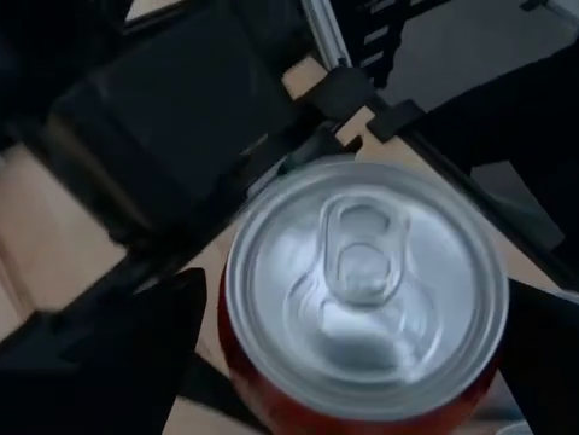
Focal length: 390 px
lateral correction for the red can (meters): right by 0.001
